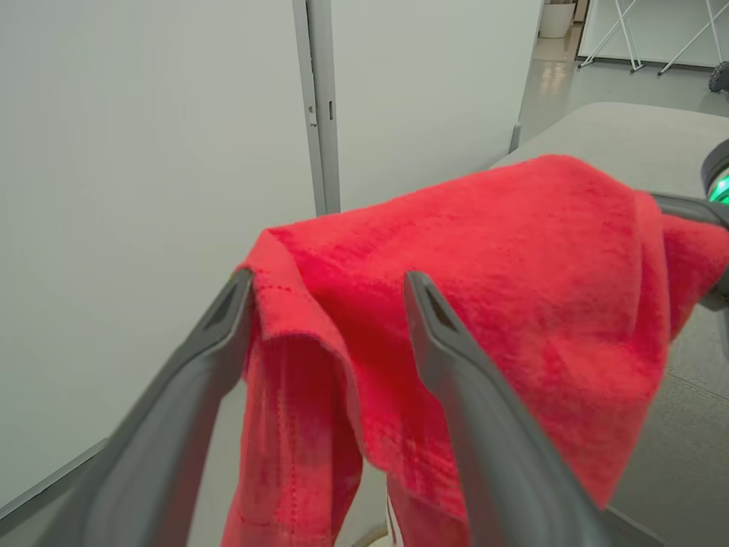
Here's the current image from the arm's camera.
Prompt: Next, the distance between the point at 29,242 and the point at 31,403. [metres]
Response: Approx. 0.248 metres.

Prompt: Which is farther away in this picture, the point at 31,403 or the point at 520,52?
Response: The point at 520,52.

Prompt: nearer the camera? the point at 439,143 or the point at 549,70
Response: The point at 439,143.

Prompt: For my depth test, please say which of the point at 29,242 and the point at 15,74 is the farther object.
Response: The point at 29,242.

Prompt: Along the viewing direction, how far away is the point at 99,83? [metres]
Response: Approx. 0.399 metres.

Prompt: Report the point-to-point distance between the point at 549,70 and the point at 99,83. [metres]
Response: Approx. 4.167 metres.

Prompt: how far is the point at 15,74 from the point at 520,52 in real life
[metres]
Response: Approx. 1.358 metres.

